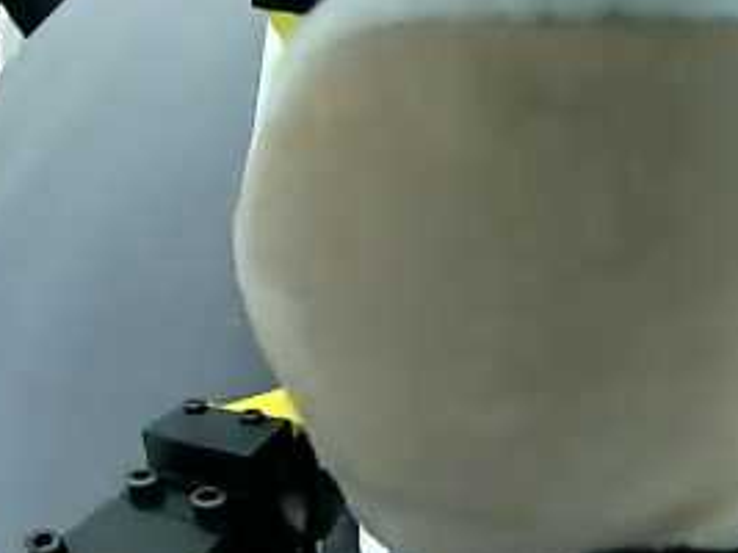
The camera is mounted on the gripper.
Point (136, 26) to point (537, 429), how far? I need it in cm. 37.5 centimeters.
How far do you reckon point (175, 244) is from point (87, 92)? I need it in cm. 16.4 centimeters.
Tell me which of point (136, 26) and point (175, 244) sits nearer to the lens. Point (175, 244).
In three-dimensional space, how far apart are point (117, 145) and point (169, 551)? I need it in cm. 22.6 centimeters.
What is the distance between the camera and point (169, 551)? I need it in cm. 6.4 centimeters.
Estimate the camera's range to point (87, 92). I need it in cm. 29.7 centimeters.
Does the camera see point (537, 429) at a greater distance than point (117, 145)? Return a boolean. False
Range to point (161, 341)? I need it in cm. 17.4 centimeters.
